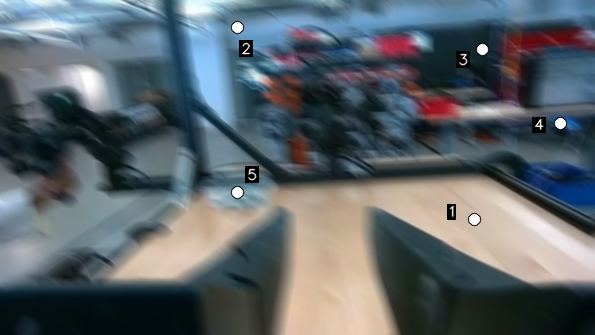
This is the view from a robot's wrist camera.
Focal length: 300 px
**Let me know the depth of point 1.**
1.7 ft.

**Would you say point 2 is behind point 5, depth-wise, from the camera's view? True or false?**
True.

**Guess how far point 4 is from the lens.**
11.0 ft.

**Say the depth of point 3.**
12.6 ft.

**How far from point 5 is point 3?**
14.3 ft.

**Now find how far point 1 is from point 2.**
16.3 ft.

